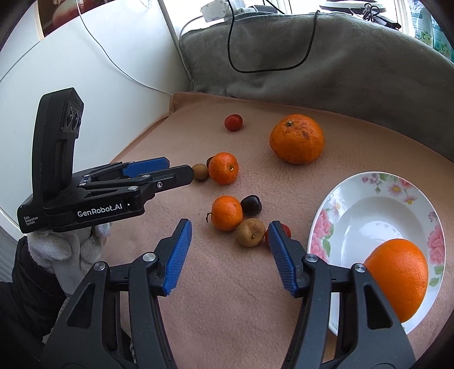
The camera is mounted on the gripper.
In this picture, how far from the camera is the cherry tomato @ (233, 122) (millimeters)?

300 mm.

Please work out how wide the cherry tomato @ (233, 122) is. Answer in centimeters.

3.4 cm.

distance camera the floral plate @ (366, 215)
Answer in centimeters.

14.2 cm.

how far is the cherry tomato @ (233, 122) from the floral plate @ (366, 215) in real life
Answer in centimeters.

25.2 cm.

